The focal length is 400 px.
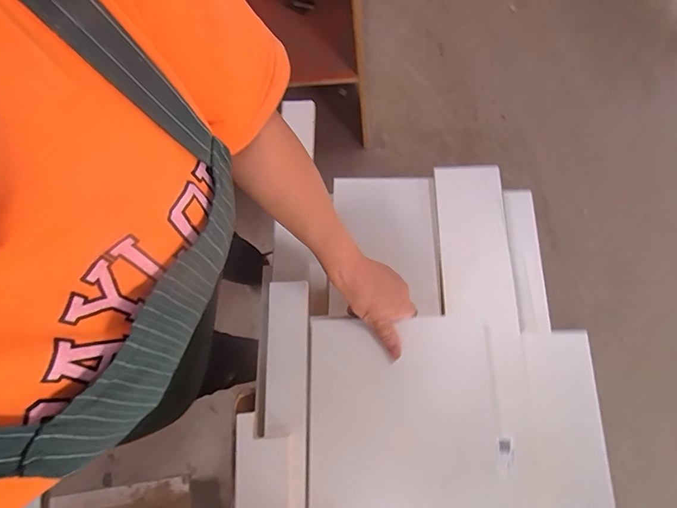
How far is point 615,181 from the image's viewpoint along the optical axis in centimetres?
122.5

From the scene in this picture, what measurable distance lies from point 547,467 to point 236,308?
97.6 cm

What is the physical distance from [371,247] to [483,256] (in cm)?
16.3

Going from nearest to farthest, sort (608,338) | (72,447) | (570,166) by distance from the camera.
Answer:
(72,447)
(608,338)
(570,166)

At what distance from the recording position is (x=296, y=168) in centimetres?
43.0

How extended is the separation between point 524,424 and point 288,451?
0.297 meters

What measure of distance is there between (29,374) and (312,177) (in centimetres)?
29.0

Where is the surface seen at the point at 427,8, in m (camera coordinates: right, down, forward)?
(0.348, -0.948, 1.530)

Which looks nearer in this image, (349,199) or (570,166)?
(349,199)

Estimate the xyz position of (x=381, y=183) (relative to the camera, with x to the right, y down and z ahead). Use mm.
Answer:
(69, -111, 629)

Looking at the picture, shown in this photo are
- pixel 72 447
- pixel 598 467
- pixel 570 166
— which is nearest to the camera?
pixel 72 447

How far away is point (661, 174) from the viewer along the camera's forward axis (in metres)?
1.168

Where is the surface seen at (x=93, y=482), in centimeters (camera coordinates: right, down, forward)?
(-64.5, 61.0, 115.5)

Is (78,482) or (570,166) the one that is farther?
(570,166)

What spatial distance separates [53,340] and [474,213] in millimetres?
501

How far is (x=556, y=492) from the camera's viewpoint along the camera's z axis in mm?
474

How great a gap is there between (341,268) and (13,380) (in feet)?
0.970

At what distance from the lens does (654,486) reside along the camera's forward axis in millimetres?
1021

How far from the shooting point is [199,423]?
3.865 feet

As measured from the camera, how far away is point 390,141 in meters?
1.410

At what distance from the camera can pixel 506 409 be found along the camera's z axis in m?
0.501

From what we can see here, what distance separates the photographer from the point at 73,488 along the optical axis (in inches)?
44.64

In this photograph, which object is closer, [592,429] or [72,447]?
[72,447]
